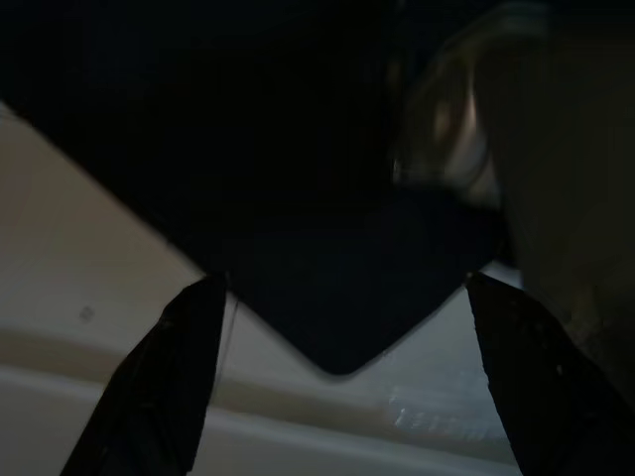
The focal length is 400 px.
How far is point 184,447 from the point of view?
78mm

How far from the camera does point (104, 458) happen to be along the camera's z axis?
0.194 ft

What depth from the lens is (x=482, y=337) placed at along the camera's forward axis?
10.0 centimetres

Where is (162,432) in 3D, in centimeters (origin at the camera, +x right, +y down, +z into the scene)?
(-2.7, 3.4, 6.9)

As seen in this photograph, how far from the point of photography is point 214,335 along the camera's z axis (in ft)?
0.32

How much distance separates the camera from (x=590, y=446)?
63 millimetres

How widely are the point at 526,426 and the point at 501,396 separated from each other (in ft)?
0.04

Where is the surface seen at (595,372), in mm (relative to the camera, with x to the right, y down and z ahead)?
(49, 24, 70)

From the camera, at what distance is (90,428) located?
6.2cm

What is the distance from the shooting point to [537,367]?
75 millimetres

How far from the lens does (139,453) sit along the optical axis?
65 mm

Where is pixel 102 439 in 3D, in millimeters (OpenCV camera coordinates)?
(-33, 31, 60)

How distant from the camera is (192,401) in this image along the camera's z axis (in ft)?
0.27
